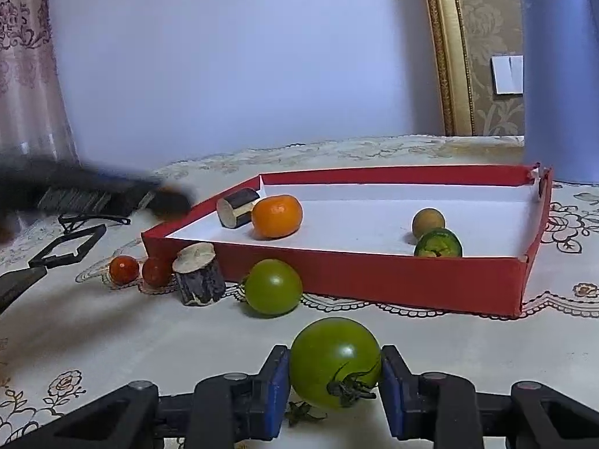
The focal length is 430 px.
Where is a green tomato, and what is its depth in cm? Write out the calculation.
Pixel: (333, 353)
Edges: (335, 317), (335, 408)
Apparent span = 408 - 317 = 91 px
Actual span: about 2.9 cm
Distance = focal length * actual span / apparent span = 430 * 2.9 / 91 = 13.7 cm
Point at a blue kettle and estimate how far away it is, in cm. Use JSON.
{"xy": [591, 95], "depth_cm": 36.7}
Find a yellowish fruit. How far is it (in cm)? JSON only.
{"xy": [426, 215], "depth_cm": 31.7}
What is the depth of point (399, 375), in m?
0.108
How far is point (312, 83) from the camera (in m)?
1.073
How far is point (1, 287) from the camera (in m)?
0.377
